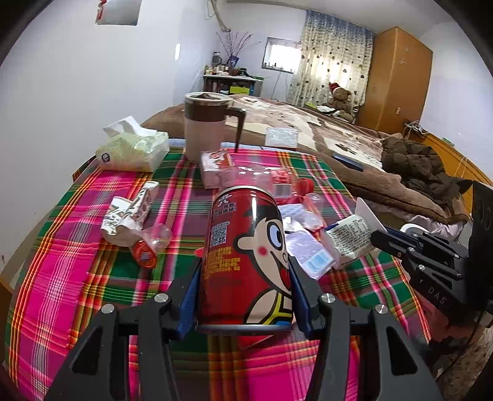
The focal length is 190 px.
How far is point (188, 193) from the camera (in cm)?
28.4
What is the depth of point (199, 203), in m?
0.272
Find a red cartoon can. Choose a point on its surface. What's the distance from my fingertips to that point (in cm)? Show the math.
Where the fingertips would meet: pixel (243, 263), depth ≈ 13.1 cm
Red cartoon can: pixel (246, 256), depth ≈ 8.7 cm
Ahead = object depth − fingertip depth = 8.7 − 13.1 = -4.4 cm
Right of the fingertips ≈ 0.2 cm
Down from the fingertips ≈ -1.5 cm
Total distance = √(ahead² + right² + down²) = √((-4.4)² + 0.2² + (-1.5)²) = 4.7 cm
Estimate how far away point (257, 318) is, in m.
0.073
